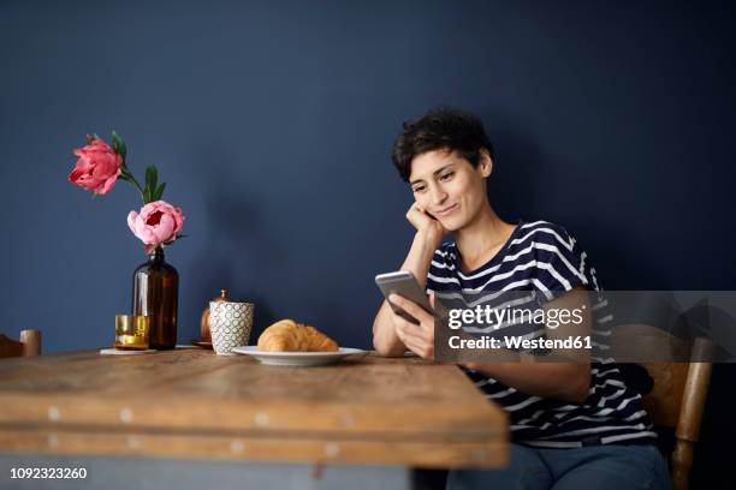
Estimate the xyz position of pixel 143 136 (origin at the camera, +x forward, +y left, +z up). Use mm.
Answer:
(1834, 704, 342)

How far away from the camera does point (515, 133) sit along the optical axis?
1747 mm

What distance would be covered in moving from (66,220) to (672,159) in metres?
1.85

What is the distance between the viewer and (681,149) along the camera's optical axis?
1.73 m

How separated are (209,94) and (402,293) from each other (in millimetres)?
1090

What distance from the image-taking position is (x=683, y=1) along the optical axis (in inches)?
69.2

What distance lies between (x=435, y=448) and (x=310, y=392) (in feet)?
0.64

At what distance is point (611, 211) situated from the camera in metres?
1.72

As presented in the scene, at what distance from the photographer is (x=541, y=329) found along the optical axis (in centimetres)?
122

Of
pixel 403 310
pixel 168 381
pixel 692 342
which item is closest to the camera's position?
pixel 168 381

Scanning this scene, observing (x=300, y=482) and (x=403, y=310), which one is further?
(x=403, y=310)

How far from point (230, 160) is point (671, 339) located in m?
1.33

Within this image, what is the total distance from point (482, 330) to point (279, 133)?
2.94ft

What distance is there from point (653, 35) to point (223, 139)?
52.9 inches

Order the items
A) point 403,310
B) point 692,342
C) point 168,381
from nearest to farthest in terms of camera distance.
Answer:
point 168,381 < point 403,310 < point 692,342

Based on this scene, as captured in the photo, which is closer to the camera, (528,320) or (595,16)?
(528,320)

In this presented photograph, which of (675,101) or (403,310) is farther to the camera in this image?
(675,101)

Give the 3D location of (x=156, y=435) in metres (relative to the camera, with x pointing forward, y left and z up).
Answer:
(0.61, 0.22, -0.20)

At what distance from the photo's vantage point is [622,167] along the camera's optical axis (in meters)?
1.73

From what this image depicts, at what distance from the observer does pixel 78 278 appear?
71.2 inches

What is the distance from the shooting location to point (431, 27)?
5.87 ft

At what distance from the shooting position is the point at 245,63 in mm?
1836

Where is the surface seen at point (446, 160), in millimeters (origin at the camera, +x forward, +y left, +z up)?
(1438, -194, 209)
